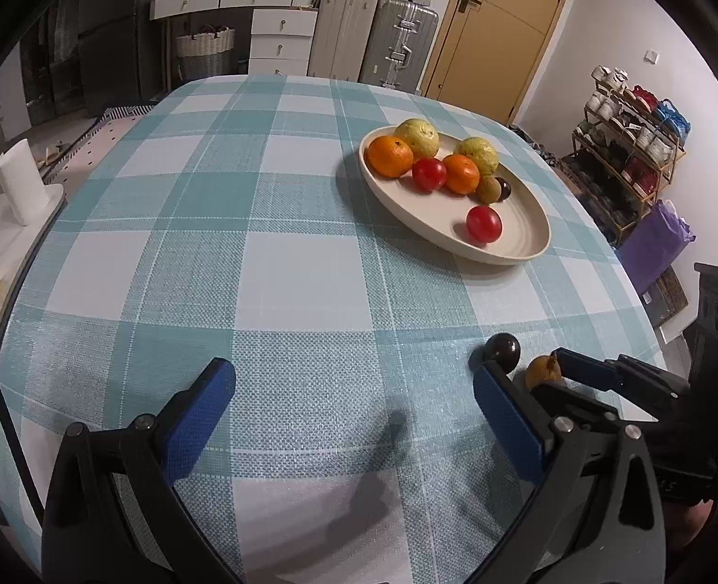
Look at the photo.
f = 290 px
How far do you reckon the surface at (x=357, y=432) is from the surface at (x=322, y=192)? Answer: 176 mm
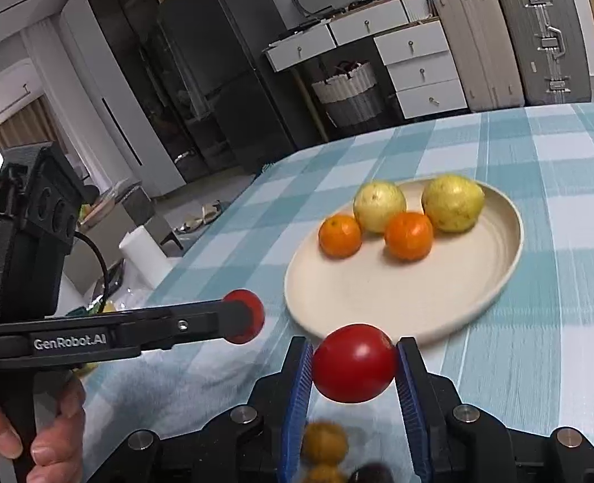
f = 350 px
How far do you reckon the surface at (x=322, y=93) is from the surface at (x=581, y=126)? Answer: 1649 mm
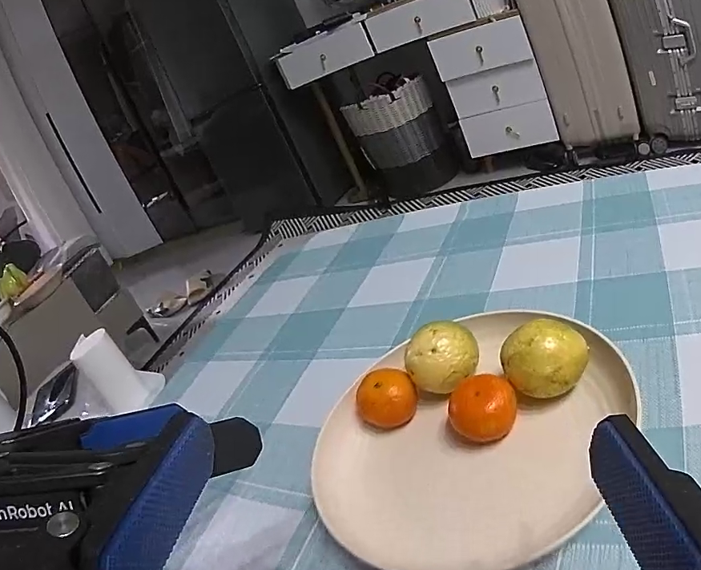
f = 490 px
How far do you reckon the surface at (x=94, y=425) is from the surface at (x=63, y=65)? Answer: 3064 mm
